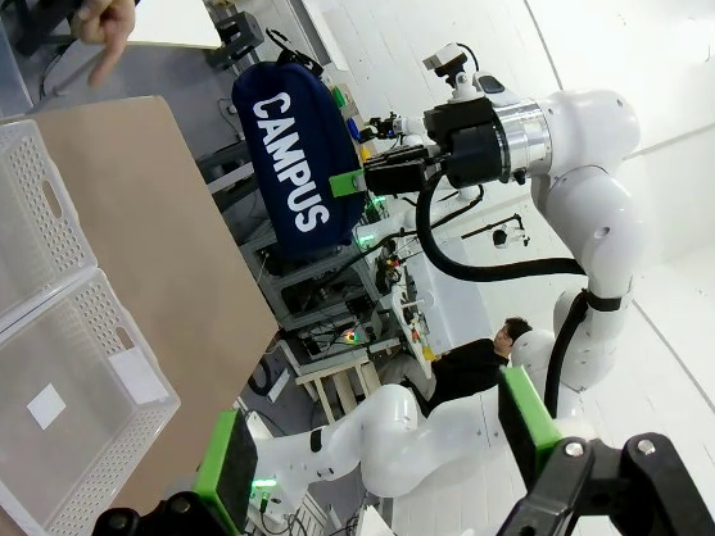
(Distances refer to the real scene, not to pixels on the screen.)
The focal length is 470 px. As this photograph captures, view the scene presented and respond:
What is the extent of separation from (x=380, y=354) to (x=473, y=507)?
1214 mm

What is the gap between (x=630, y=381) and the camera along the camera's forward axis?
303.4 centimetres

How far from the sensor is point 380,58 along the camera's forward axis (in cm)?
381.8

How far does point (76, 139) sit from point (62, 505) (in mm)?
538

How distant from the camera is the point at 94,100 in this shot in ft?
6.107

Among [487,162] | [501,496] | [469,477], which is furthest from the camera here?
[469,477]

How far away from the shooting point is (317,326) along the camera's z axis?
110.44 inches

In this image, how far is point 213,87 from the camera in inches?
122.54

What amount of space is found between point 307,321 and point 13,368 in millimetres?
2274

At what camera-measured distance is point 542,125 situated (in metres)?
0.433

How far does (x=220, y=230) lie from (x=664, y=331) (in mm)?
3720

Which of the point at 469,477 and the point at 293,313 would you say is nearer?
the point at 293,313

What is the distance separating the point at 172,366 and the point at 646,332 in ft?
12.711

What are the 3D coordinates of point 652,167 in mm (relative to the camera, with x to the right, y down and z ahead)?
(2838, -966, 3788)

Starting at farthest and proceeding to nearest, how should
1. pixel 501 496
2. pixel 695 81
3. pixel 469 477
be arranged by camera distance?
pixel 695 81 → pixel 469 477 → pixel 501 496

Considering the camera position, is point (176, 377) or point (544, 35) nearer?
point (176, 377)

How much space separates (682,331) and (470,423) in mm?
3429

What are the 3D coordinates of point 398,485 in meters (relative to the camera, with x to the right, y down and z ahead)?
(0.076, 0.404, 0.799)

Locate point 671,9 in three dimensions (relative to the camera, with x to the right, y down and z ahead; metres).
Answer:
(2.930, -2.410, 3.140)

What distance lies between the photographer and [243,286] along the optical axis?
3.260 ft

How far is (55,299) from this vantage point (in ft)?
1.458

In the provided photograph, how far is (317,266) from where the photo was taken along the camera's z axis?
2552mm
